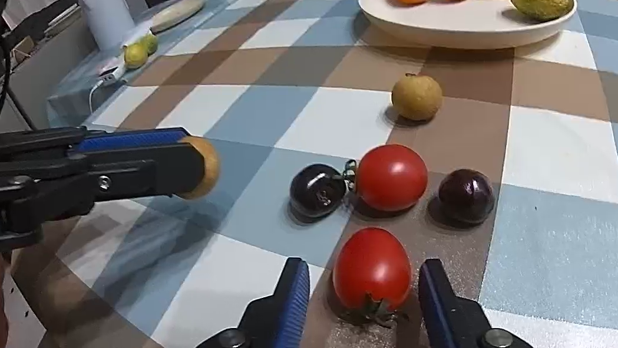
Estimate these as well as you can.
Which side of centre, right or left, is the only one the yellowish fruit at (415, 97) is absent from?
left

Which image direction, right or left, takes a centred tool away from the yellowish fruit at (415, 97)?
left

